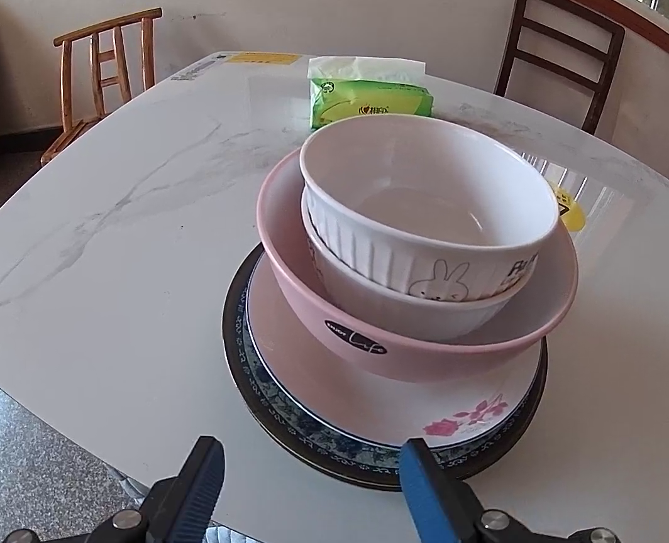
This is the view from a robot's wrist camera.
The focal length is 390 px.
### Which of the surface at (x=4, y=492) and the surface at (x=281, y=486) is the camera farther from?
The surface at (x=4, y=492).

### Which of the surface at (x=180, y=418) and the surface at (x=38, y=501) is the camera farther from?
The surface at (x=38, y=501).

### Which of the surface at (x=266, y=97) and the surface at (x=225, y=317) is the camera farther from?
The surface at (x=266, y=97).

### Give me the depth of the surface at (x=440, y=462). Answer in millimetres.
167 millimetres.

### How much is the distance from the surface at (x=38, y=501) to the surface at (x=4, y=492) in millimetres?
126 millimetres.

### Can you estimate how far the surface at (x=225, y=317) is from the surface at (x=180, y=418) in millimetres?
65 millimetres.

